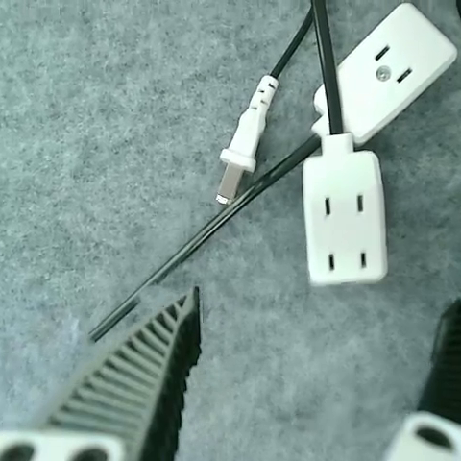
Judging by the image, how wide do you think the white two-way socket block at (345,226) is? 1.2 inches or so.
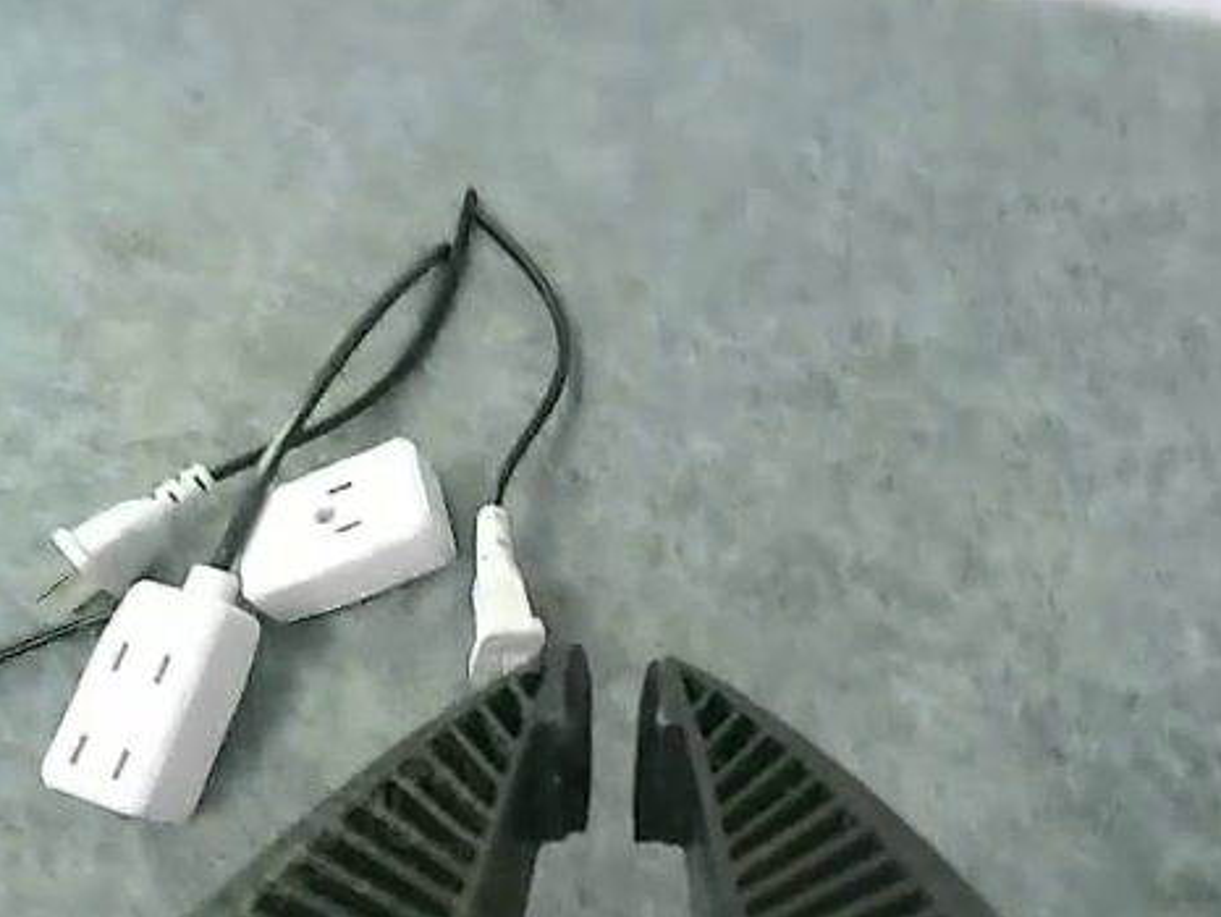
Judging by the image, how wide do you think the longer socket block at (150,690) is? 1.3 inches or so.
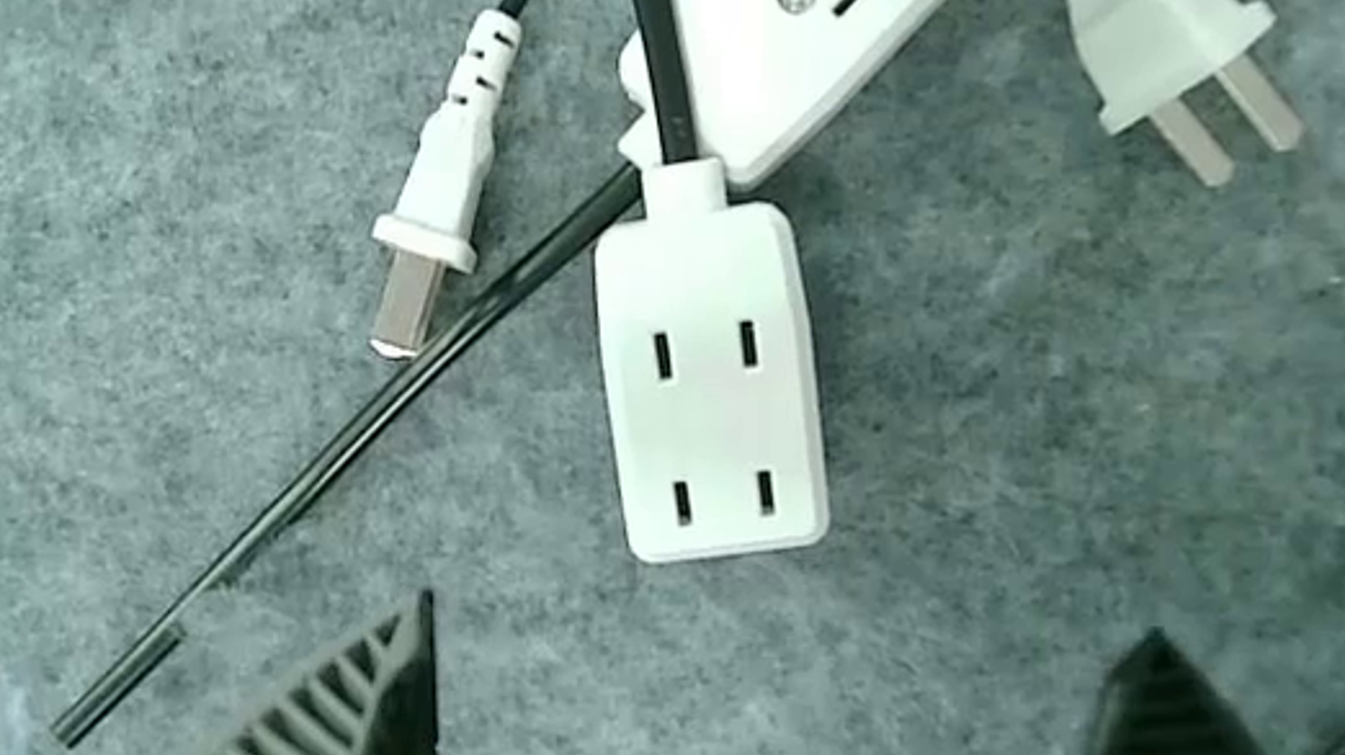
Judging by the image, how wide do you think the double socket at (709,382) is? 1.1 inches or so.
